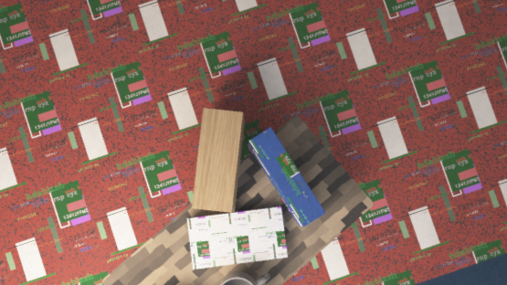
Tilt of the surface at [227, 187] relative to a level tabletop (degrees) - 0 deg
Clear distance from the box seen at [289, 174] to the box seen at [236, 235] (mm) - 11 mm
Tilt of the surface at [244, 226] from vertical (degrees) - 90 deg
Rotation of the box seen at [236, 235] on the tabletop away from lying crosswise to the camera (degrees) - 7 deg
